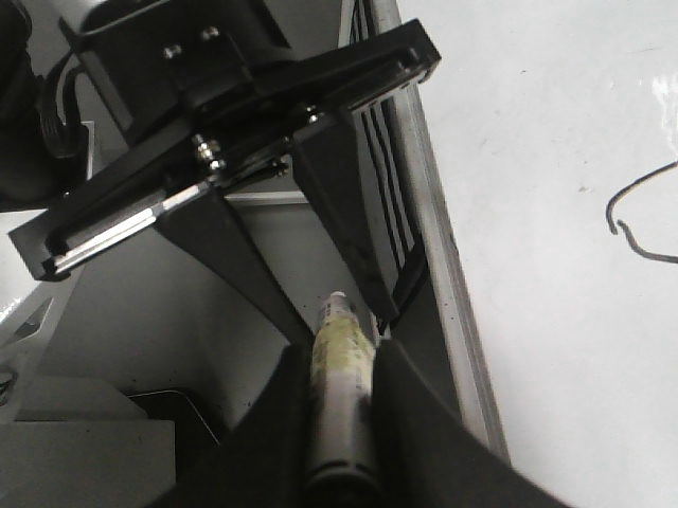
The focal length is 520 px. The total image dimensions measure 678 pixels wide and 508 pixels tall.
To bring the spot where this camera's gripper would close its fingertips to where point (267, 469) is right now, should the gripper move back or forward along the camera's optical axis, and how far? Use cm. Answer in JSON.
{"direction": "back", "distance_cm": 4.9}

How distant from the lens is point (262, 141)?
0.580 feet

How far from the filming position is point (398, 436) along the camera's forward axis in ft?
0.254

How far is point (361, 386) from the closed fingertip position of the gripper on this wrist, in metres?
0.010

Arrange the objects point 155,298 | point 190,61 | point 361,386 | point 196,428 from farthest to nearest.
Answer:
point 155,298 → point 196,428 → point 190,61 → point 361,386

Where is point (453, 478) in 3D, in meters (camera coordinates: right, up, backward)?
(0.014, -0.030, -0.066)

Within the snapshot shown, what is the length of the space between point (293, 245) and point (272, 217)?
0.099 metres

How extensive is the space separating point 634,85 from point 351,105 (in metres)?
0.148

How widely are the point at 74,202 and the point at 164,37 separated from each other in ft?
0.197

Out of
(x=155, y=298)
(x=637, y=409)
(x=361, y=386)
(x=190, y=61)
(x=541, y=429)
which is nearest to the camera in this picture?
(x=361, y=386)

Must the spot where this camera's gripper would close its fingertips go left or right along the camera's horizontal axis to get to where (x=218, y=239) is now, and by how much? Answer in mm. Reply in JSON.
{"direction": "left", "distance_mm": 40}

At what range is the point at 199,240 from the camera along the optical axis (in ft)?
0.531

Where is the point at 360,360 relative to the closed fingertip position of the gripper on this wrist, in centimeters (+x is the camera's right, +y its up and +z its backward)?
(0.4, 0.3, -0.8)

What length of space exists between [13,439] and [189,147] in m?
0.541

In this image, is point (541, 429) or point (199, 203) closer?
point (199, 203)

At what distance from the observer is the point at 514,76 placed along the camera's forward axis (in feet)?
0.995

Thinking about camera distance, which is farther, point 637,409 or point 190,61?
point 637,409

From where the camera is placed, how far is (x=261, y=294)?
16.7 cm

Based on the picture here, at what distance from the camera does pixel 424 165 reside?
0.338 metres

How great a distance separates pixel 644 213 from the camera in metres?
0.231

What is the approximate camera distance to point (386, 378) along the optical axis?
9.5cm

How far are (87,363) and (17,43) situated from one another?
104.0 cm

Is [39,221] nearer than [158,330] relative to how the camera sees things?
Yes

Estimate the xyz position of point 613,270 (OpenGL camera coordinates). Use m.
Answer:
(0.122, -0.012, -0.235)

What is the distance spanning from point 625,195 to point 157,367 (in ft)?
3.738

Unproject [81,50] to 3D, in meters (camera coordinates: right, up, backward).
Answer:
(-0.085, 0.063, -0.170)

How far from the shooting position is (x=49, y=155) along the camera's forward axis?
15.04 inches
